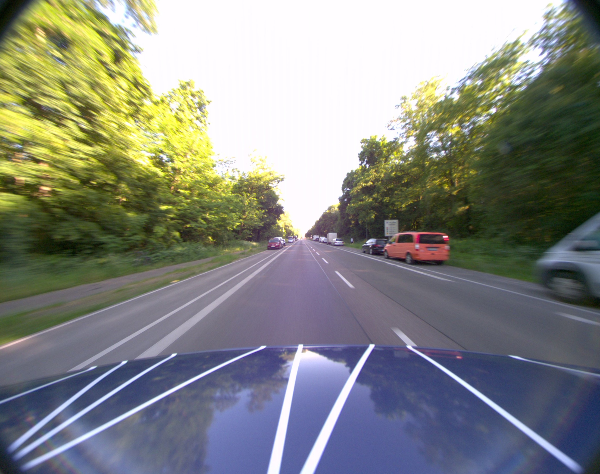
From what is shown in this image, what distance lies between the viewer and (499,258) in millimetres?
13159

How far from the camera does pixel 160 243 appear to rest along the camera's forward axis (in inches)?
607

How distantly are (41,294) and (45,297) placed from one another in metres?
0.17

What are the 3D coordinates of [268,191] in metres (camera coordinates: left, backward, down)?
(7.10, -46.38, -10.44)

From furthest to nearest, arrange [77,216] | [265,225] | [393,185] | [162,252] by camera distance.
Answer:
[265,225], [393,185], [162,252], [77,216]

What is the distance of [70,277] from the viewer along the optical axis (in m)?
8.74

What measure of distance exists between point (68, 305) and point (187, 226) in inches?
602

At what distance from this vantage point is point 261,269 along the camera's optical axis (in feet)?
37.3

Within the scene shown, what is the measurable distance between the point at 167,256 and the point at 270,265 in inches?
279

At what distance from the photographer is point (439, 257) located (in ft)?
36.7

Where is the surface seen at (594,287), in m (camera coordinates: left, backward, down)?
(-5.98, -4.30, 0.98)

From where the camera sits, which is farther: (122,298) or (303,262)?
(303,262)

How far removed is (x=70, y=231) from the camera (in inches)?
379

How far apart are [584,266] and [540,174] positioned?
9220mm

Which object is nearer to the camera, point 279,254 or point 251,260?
point 251,260

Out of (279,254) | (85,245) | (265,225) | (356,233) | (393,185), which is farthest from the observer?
(356,233)

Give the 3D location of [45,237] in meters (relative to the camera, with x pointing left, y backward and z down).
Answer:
(13.59, -11.22, -0.11)

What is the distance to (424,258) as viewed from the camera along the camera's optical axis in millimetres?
11189

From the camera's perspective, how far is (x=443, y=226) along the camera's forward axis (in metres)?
31.1

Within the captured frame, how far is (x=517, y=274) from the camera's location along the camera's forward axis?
8453mm

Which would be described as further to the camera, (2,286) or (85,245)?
(85,245)

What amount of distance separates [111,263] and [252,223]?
96.2ft

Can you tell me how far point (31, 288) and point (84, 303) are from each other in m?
2.65
